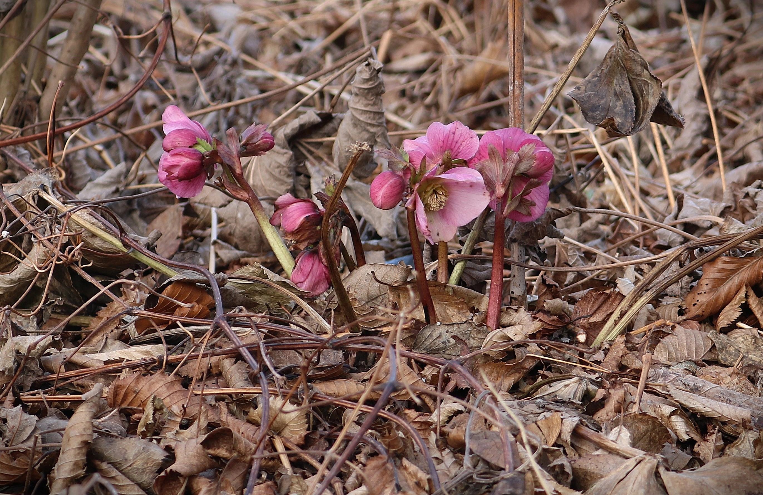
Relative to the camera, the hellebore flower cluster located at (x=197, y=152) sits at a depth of 64.2 cm.
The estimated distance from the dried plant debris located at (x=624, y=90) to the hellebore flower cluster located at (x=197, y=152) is 31.4 cm.
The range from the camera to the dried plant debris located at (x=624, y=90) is 67.2 cm.
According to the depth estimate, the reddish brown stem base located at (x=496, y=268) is 66.5 cm from the camera.
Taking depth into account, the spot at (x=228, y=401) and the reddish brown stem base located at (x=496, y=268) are 21.3 cm apart.
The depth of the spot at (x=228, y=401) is 62.7 cm.
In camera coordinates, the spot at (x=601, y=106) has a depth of 66.7 cm.
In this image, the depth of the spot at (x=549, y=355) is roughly 66.8 cm.
